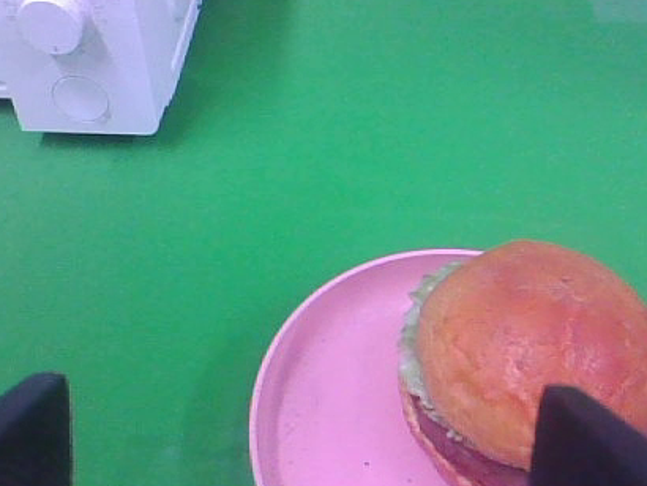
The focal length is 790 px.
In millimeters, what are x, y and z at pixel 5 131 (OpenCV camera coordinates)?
(-221, -78, 547)

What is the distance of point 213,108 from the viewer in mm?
563

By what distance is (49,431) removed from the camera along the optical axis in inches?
4.19

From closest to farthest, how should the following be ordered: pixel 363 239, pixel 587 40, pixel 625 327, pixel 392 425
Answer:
pixel 625 327, pixel 392 425, pixel 363 239, pixel 587 40

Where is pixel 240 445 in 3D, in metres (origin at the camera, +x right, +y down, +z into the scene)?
(-0.041, 0.100, 0.389)

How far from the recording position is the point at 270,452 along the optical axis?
37.4 centimetres

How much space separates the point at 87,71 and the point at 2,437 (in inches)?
16.62

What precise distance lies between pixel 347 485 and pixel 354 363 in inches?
2.58

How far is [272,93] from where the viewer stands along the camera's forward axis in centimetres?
57.4

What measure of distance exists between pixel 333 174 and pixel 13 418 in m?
0.429

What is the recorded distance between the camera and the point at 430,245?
0.477m

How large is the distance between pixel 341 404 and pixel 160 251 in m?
0.151

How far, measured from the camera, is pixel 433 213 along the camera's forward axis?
0.495 meters

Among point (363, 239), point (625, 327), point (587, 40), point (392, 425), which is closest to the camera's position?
point (625, 327)

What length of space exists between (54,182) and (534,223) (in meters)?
0.308

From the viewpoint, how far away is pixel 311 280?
45.8 centimetres

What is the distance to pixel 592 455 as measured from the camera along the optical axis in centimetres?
10.3

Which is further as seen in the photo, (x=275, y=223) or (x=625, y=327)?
(x=275, y=223)

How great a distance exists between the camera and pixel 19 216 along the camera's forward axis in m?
0.492

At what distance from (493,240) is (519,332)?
19.0 centimetres

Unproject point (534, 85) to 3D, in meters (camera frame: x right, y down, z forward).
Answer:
(0.154, -0.115, 0.581)

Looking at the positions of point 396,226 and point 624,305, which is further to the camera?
point 396,226
